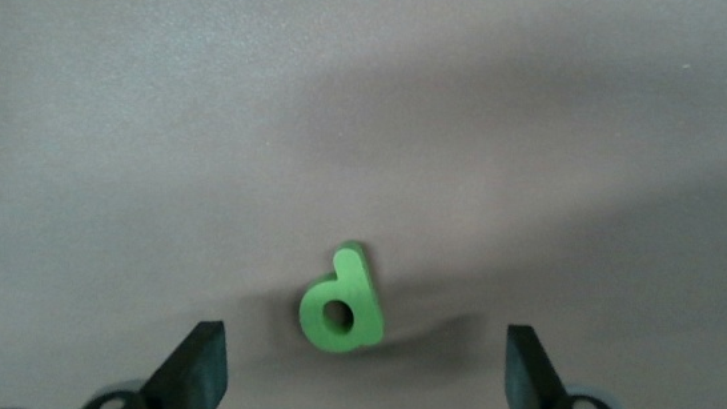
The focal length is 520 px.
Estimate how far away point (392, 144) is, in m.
0.16
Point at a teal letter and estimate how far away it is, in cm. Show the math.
Position in the image: (349, 287)
Endpoints: (299, 311), (373, 289)
Apparent size = √((373 − 299)² + (311 − 289)²) = 77 px
Real size ≈ 2.4 cm
Depth = focal length × real size / apparent size = 520 × 2.4 / 77 = 16.2 cm
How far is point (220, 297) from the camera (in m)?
0.17
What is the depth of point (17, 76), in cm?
15.8
